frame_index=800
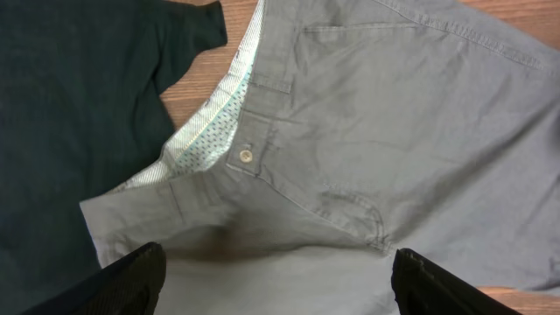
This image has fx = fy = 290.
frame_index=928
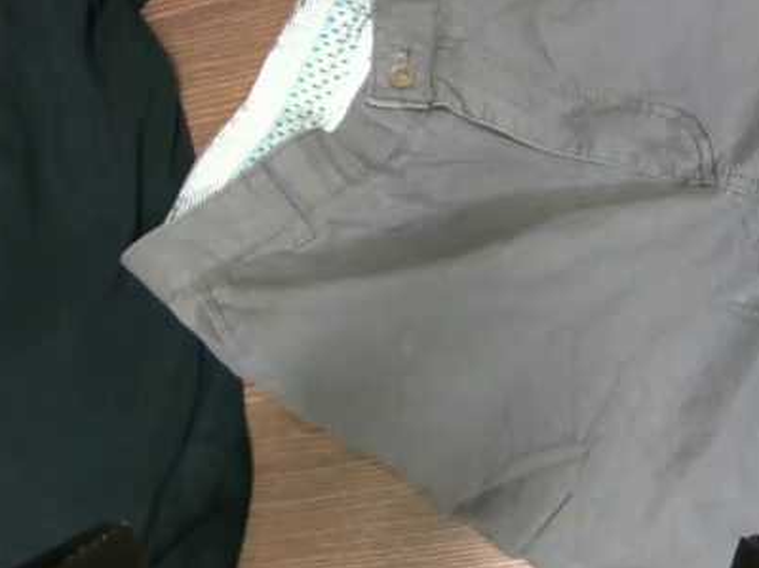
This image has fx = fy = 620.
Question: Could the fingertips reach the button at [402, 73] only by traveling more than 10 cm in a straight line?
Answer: Yes

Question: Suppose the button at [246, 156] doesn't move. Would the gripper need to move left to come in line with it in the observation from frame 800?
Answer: Yes

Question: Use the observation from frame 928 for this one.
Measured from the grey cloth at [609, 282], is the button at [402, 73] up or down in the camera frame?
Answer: Up

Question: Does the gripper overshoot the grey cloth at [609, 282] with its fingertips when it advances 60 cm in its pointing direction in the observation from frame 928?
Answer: Yes

